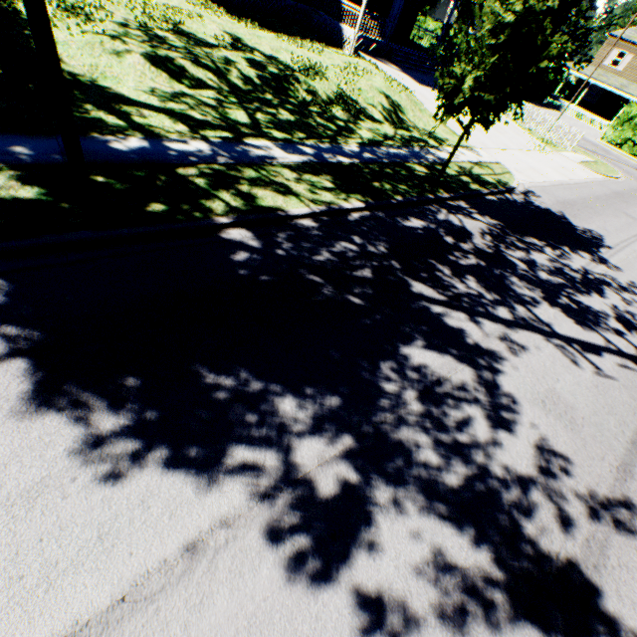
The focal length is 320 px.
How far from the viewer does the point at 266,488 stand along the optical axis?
3309 mm

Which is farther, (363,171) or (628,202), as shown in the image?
(628,202)

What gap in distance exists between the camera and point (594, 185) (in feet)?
58.0

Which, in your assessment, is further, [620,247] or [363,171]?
[620,247]

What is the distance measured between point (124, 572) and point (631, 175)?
3517 cm

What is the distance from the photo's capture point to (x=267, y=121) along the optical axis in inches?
390

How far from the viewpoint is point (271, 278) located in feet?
17.8

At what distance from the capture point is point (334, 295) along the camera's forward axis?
5.60 m

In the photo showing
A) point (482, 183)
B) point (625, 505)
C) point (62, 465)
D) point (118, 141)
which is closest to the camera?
point (62, 465)

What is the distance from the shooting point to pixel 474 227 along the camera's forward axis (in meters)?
9.27

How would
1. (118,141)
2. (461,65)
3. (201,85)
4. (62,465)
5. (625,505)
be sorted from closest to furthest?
(62,465) < (625,505) < (118,141) < (461,65) < (201,85)

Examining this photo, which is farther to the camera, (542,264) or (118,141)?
(542,264)

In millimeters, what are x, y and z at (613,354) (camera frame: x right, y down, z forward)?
(6381, 786, 6887)

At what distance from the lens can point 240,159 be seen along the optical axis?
766cm

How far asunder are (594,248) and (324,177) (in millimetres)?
9858

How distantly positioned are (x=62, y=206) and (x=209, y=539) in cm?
524

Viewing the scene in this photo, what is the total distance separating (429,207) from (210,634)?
32.1ft

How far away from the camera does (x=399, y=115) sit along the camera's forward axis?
14.6m

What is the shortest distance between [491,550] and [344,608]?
71.3 inches

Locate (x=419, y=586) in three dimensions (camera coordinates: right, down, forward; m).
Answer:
(0.99, 2.63, 3.13)

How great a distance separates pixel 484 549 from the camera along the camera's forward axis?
11.6 ft

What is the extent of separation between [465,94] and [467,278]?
4739 mm

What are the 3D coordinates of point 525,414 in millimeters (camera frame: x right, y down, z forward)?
(3257, 1515, 5023)
